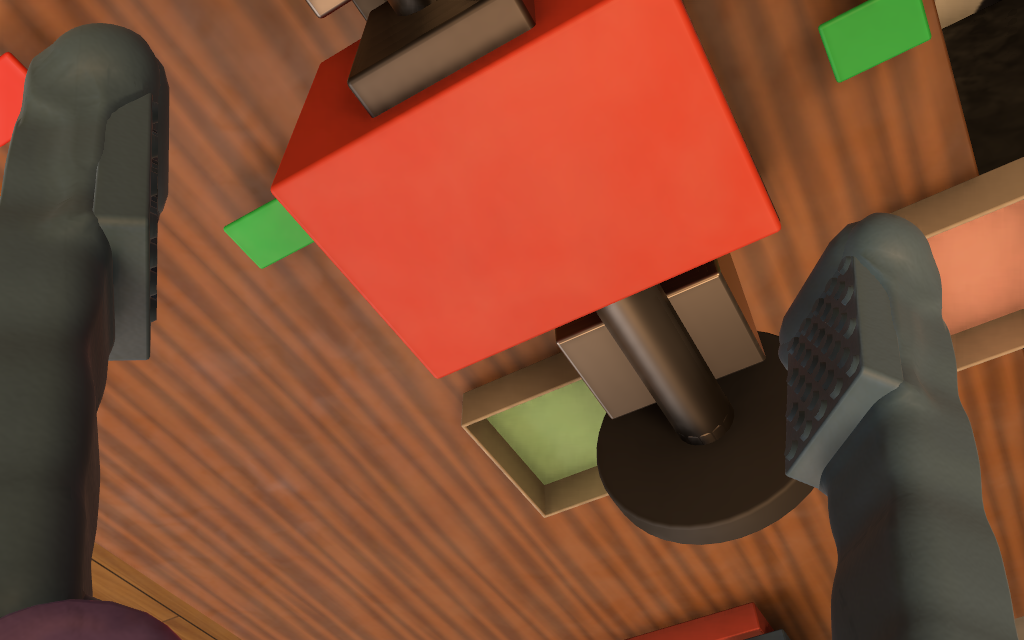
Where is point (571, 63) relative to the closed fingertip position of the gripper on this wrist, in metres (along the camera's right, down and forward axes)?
(0.018, -0.056, 0.114)

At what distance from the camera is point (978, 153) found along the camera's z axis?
1.00 metres

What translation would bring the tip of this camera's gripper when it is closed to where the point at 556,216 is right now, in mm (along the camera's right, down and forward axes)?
(15, -16, 148)

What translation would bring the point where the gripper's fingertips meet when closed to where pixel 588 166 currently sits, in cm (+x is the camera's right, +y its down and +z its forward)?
(2.5, -3.0, 13.6)

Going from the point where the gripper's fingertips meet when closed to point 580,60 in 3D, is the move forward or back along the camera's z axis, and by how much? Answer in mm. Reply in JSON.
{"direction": "forward", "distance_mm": 114}

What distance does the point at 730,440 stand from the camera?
1.323 feet

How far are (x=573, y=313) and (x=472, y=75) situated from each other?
0.10m

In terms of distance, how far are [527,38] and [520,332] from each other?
4.32 inches

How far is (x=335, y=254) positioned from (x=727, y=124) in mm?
136

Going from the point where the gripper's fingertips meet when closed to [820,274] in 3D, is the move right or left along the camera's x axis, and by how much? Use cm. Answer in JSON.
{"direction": "right", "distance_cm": 4.9}

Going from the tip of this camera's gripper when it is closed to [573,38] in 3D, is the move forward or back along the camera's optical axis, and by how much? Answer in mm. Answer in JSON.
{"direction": "forward", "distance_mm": 109}

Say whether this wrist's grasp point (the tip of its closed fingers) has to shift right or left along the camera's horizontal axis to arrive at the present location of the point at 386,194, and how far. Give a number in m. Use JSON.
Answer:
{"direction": "left", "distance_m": 0.040}

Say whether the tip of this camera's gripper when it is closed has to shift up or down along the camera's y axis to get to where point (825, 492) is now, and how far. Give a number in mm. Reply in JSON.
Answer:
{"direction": "down", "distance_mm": 42}

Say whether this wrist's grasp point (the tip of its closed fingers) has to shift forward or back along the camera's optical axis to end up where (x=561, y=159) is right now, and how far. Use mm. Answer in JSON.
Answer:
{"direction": "forward", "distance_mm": 135}

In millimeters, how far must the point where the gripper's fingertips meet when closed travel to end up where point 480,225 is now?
151

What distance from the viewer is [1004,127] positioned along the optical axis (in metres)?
1.00

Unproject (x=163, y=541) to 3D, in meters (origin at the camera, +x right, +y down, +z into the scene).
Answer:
(-0.320, 0.203, 0.782)

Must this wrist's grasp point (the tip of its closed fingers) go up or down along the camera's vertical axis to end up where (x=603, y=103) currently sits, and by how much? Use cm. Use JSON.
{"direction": "up", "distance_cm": 4.7}

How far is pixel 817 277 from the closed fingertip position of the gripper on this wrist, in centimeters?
5.1

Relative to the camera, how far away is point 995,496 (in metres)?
0.75
